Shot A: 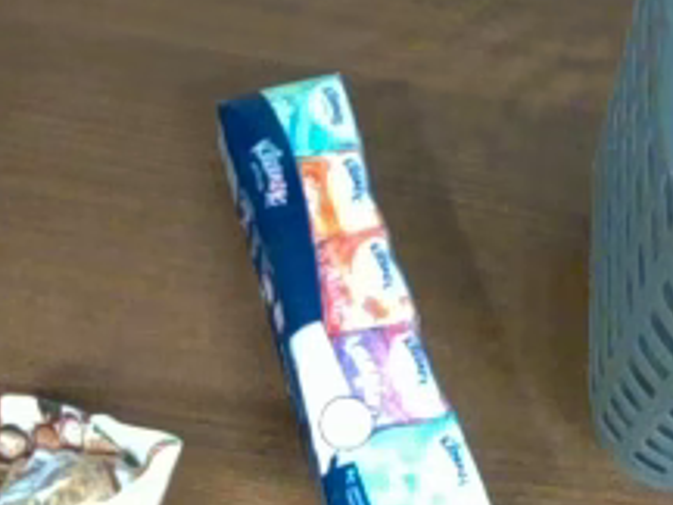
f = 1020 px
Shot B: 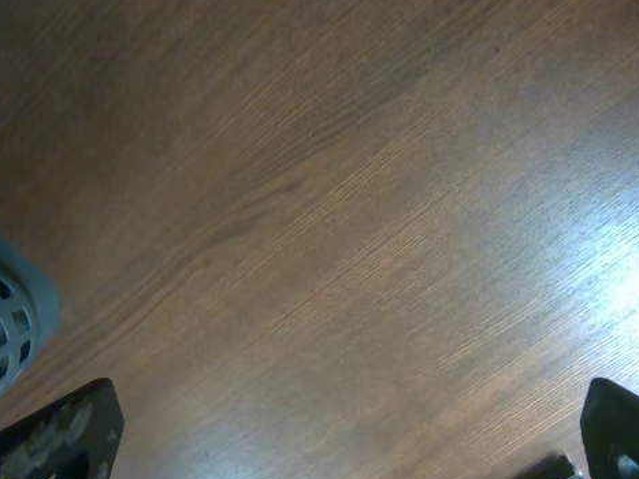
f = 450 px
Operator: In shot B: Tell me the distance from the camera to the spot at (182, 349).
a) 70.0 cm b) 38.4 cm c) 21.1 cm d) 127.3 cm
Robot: b
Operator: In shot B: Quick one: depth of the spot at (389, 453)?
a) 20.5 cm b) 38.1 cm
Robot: b
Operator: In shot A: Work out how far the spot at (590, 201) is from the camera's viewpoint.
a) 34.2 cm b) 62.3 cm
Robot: b
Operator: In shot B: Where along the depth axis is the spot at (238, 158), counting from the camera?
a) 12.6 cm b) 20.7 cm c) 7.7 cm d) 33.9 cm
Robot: d
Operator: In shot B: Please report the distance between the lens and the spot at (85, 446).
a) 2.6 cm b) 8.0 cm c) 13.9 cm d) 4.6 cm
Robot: b
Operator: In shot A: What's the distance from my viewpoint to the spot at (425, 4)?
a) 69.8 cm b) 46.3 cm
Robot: a
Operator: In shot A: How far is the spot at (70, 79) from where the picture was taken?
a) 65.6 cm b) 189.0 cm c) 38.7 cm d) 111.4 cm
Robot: a
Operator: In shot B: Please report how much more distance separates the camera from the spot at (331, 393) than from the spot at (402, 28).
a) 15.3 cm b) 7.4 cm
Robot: b
